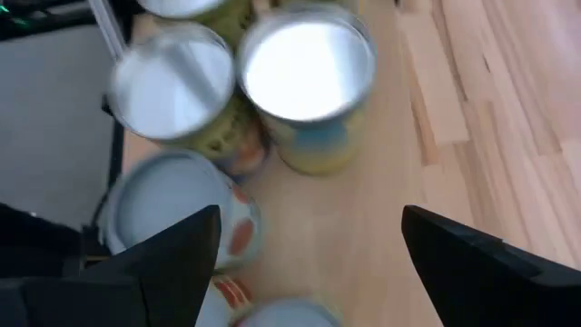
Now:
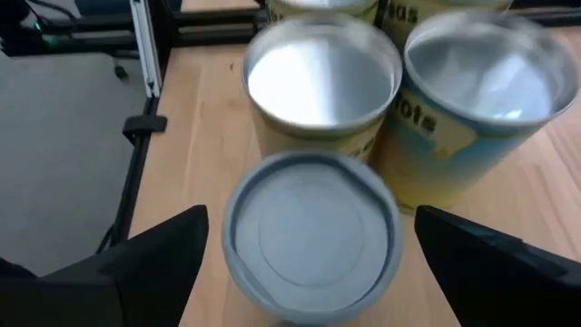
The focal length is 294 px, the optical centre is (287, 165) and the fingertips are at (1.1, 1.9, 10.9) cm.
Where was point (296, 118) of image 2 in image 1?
[155, 131]
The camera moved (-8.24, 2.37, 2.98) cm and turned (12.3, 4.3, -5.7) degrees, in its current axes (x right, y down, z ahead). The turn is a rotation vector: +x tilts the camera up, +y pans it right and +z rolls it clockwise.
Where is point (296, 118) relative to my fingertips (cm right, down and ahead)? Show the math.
Same point in image 1: (155, 131)
Lens distortion: small
Corrected for the turn = (155, 131) rotated by (-12.3, -4.3, 5.7) degrees = (130, 180)
Shift in x = 130 - 296 = -166 px
Pixels from centre = 130 - 287 = -157 px
Depth = (focal length · move right - pixels from centre · move ahead) / shift = (294 · (-8.24) - (-157) · 2.98) / (-166) = (-2422.56 - (-467.86)) / (-166) = -1954.7 / (-166) = 11.8 cm
Right of the camera = (x - centre x) · depth / focal length = (296 - 287) · 11.8 / 294 = 0.4 cm
Down from the camera = (y - centre y) · depth / focal length = (118 - 165) · 11.8 / 294 = -1.9 cm
From the fingertips = (right, down, depth) - fingertips = (0.4, -1.9, 11.8) - (1.1, 1.9, 10.9) = (-0.7, -3.8, 0.9) cm
Between the fingers? no
